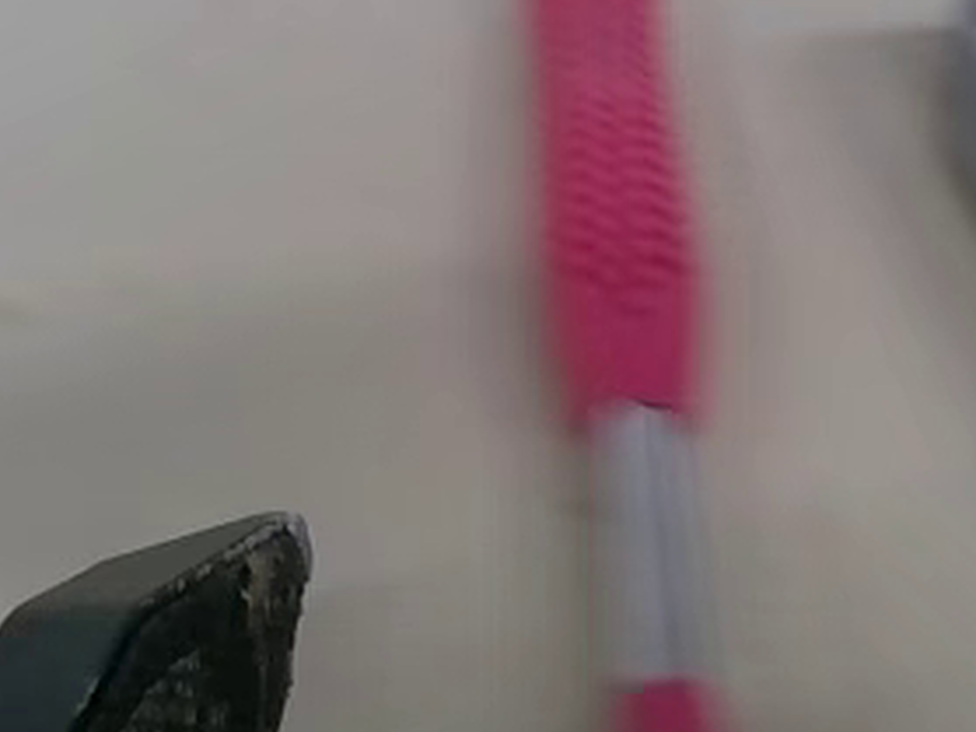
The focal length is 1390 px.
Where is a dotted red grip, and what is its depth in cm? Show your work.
Pixel: (617, 218)
Edges: (543, 178), (679, 167)
Size in the image = sqrt((679 - 543)^2 + (178 - 167)^2) = 136 px
Physical size ≈ 2.0 cm
Distance from the camera = focal length * physical size / size in the image = 1390 * 2.0 / 136 = 20.4 cm
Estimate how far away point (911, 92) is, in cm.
23.4
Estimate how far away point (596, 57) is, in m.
0.21
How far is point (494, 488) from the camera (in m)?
0.17
